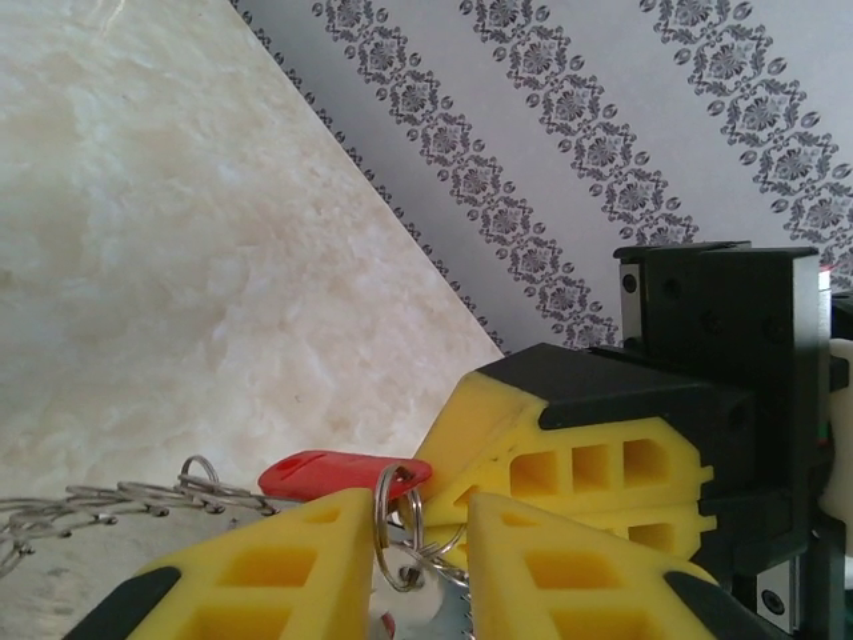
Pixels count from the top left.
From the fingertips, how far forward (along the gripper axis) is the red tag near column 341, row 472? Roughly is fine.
20 mm
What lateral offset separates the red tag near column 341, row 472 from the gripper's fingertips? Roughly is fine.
Left 18 mm
